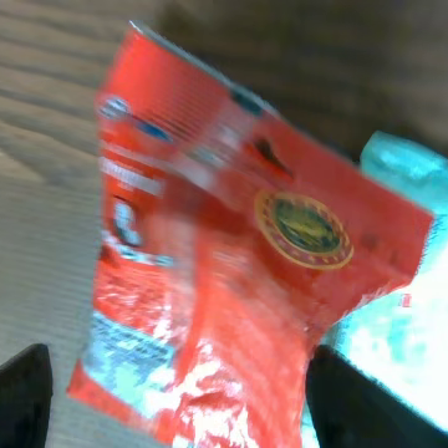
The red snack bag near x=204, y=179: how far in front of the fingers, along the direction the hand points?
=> 4.8 cm.
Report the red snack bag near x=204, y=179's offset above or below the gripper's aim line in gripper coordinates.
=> 2.9 cm up.
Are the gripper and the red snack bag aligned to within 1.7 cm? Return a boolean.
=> False
